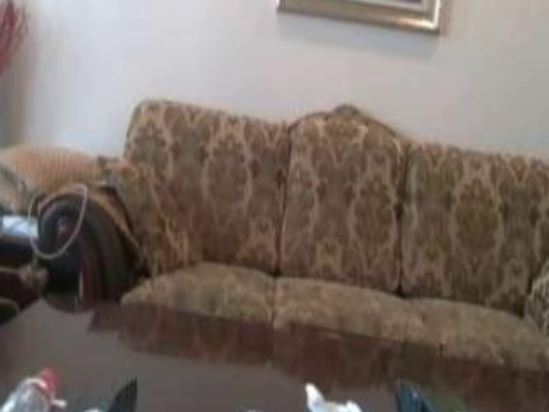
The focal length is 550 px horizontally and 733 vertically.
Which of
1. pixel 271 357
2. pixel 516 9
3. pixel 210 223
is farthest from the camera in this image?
pixel 516 9

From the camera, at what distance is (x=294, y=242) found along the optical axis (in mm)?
2467

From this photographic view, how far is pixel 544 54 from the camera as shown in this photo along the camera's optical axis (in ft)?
9.03

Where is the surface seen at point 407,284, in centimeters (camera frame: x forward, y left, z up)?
(244.8, -58.3, -25.6)

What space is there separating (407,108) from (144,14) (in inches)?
54.09

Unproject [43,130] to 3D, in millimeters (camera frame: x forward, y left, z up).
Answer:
(2792, 1204, 297)

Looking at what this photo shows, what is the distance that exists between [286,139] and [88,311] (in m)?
1.33

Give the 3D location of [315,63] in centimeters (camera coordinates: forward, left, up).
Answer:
(277.3, -20.0, 53.9)

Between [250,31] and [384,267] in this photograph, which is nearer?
[384,267]

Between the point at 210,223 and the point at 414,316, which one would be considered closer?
the point at 414,316

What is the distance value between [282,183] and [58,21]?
1.34 metres

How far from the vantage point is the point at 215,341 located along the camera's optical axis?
133.0 centimetres

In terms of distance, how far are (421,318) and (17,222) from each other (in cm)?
157.2

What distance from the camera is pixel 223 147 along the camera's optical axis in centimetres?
249.2

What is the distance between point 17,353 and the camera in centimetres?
108.8

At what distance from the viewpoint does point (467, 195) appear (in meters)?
2.47

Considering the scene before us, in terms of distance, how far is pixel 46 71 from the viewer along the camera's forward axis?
278.7 cm

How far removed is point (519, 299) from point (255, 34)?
153.1 cm

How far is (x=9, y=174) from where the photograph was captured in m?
2.31

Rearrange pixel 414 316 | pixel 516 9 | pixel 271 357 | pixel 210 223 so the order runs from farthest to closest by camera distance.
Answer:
pixel 516 9 → pixel 210 223 → pixel 414 316 → pixel 271 357

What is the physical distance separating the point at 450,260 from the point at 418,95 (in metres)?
0.68

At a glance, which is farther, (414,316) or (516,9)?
(516,9)

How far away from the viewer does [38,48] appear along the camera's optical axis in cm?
278.2
